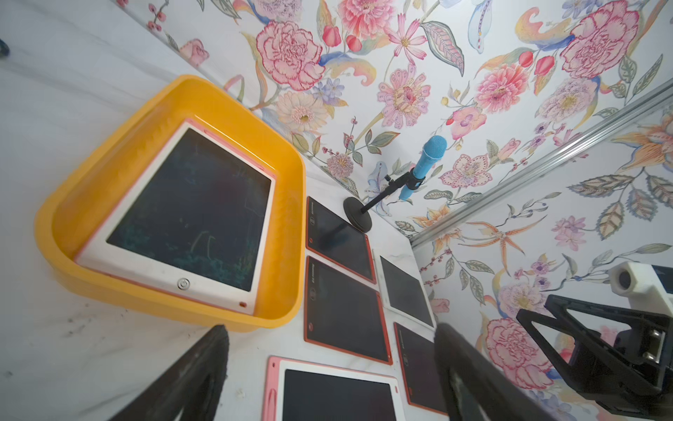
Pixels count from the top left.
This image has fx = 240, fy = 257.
### How far is the white tablet at (x=181, y=239) beyond where the jaws currently end, along the gripper axis?
[A] 7.1 inches
[B] 4.7 inches
[C] 3.1 inches
A

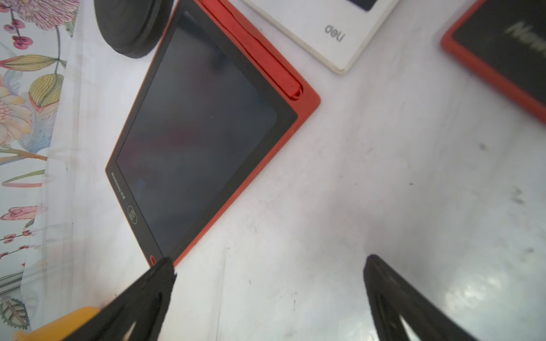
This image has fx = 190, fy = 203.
### How far is the red tablet at (x=224, y=101) beyond where the jaws currently end, along the gripper axis?
[A] 1.1 inches
[B] 3.3 inches
[C] 1.9 inches
B

